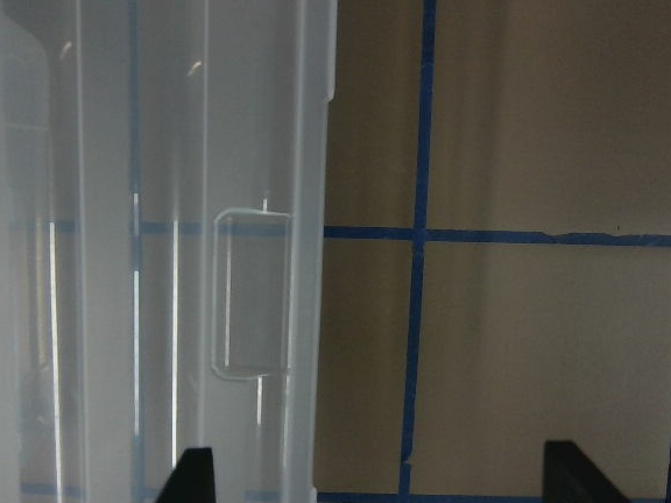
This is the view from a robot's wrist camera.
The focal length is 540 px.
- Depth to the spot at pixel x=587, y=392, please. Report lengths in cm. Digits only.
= 46.9
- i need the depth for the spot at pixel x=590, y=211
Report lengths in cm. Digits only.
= 45.0
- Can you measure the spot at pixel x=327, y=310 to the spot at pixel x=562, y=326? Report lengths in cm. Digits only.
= 20.0
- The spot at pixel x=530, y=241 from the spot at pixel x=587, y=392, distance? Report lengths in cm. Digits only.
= 14.4
